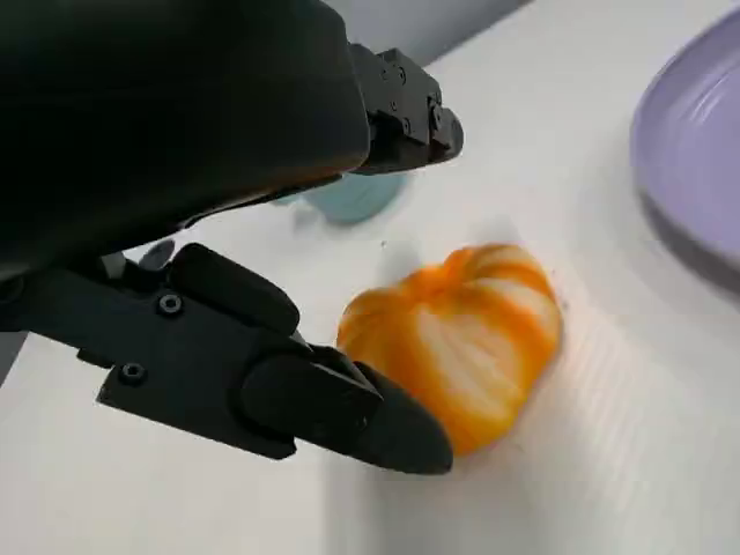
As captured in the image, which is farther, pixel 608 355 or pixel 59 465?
pixel 59 465

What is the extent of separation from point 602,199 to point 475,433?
0.139 m

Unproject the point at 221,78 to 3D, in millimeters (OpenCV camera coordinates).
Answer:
(-21, -28, 62)

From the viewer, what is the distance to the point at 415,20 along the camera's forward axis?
0.416 meters

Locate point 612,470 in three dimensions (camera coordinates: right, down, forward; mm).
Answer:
(83, 67, 158)

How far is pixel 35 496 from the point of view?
0.337m

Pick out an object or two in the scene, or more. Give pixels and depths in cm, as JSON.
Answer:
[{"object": "plate", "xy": [694, 152], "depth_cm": 20.9}, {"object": "roll", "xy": [463, 348], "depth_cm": 16.8}]

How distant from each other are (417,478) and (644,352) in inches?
4.11

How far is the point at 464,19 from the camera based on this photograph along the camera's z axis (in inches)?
16.25

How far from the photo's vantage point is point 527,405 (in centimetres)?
18.6

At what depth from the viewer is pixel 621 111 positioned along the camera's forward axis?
0.254 m

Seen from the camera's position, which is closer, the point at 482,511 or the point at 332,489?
the point at 482,511

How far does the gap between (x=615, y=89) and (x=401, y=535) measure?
0.266m

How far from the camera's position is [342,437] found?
0.096 metres

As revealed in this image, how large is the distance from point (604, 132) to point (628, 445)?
172mm

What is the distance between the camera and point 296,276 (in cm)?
32.2

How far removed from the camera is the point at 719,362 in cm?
16.0

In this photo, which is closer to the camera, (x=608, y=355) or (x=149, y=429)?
(x=608, y=355)
